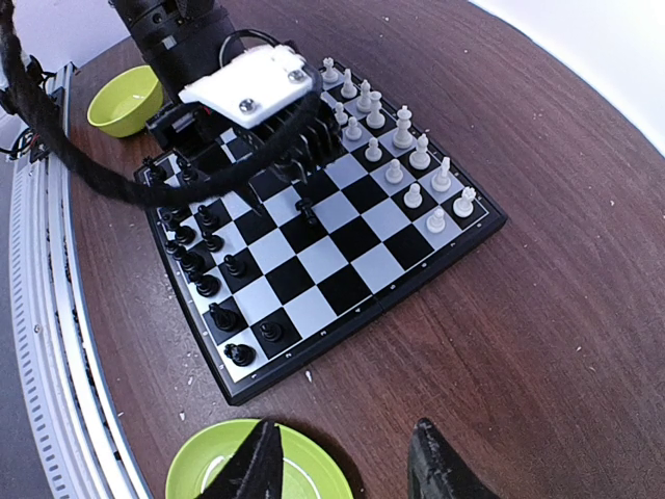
- Compute the depth of point column 615, row 297 in camera coordinates.
- I'd say 26.3 cm.
- depth of point column 416, row 310
- Roughly 28.0 cm.
- I'm trying to figure out if point column 98, row 377 or point column 416, row 62 is closer to the camera. Which?
- It's point column 98, row 377.
- Please report the distance between the lens and point column 590, row 440.
- Point column 590, row 440 sits about 21.5 cm away.
- camera to point column 554, row 188 distance pls
- That's 31.7 cm.
- How far does point column 562, row 116 lie from the point of view of this shot?
- The camera is 35.9 cm from point column 562, row 116.
- Tell me the distance between point column 416, row 310 and point column 562, row 116.
- approx 31.4 cm
